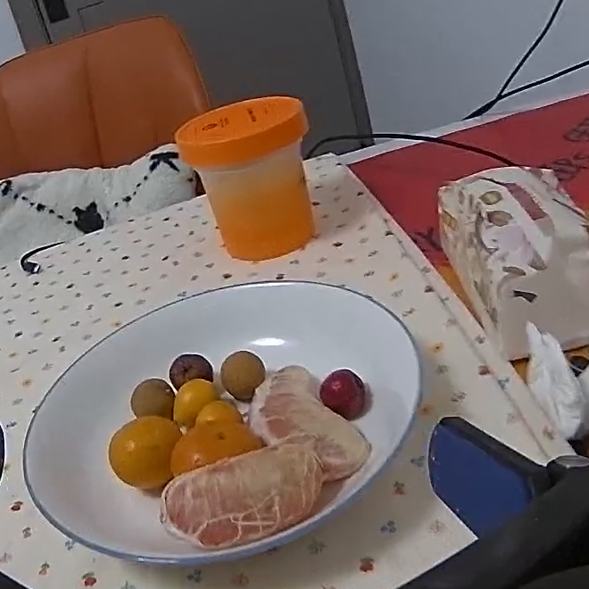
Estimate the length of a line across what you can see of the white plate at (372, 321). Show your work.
Actual size ≈ 19.4 cm
Edge pixels: (30, 498), (418, 352)
Size in pixels = √((418 − 30)² + (498 − 352)²) = 415 px
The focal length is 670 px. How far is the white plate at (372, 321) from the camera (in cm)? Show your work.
Distance from the camera = focal length × actual size ÷ size in pixels = 670 × 19.4 ÷ 415 = 31.3 cm
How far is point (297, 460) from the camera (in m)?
0.272
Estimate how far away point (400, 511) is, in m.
0.270
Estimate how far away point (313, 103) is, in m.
1.859
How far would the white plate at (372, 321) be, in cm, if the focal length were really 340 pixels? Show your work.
Distance from the camera = focal length × actual size ÷ size in pixels = 340 × 19.4 ÷ 415 = 15.9 cm
